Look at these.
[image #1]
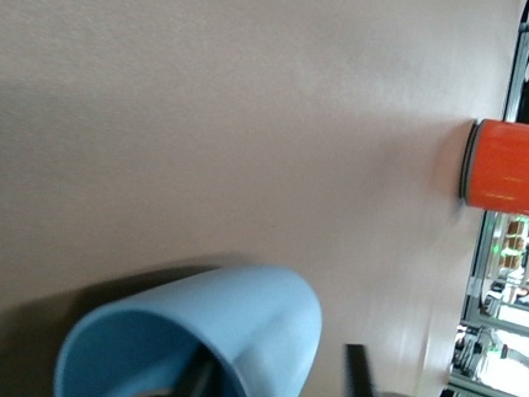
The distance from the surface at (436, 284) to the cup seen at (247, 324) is 0.790 m.
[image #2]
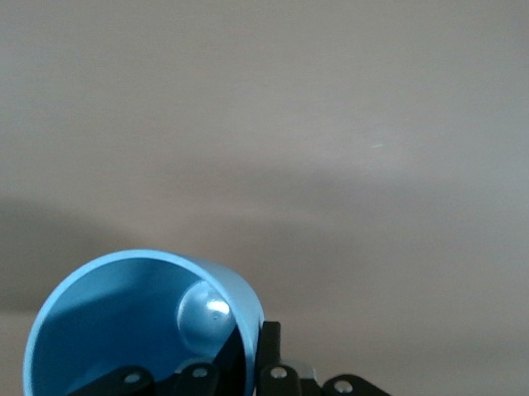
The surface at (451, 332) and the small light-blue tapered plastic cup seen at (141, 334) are 0.362 m apart.
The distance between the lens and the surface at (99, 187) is 0.285 m.
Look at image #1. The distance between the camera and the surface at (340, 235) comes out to 0.396 m.
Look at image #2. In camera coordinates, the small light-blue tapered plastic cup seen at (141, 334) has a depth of 0.182 m.
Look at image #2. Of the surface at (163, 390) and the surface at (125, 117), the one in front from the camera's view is the surface at (163, 390).
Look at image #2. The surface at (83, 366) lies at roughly 0.150 m from the camera.
